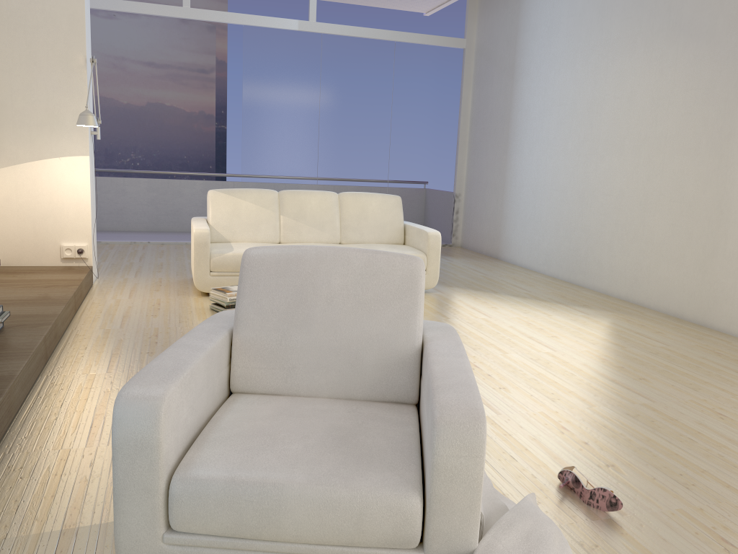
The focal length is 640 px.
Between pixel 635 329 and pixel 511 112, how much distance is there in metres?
3.87

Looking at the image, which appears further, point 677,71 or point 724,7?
point 677,71

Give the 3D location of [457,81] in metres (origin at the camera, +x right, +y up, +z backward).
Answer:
(1.22, 2.70, -8.85)

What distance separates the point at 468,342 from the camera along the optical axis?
4259mm

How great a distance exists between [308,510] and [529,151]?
6.58 meters

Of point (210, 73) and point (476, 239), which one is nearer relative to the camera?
point (476, 239)

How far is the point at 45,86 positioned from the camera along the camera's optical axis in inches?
202

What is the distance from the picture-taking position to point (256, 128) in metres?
8.18

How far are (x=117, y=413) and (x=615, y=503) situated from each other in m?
1.65

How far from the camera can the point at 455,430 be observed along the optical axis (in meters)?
1.52

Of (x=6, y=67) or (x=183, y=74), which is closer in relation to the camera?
(x=6, y=67)

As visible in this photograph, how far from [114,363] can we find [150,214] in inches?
234

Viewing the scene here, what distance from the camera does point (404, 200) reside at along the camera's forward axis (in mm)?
8939

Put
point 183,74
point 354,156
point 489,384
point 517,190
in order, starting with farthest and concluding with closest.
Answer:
point 183,74 > point 354,156 > point 517,190 > point 489,384

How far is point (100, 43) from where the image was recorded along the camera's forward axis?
12098mm

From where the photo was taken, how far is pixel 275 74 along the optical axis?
8.12 meters

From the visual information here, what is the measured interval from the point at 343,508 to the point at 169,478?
0.45 meters

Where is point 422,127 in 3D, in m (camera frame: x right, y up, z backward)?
(0.74, 2.06, -8.82)

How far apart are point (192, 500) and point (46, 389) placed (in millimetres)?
1878

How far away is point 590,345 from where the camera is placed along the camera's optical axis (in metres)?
4.33

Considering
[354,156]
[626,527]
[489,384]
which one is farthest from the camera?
[354,156]

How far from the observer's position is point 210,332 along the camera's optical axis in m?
2.08

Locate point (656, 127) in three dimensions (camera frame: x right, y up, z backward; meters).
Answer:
(2.48, 1.29, -5.51)
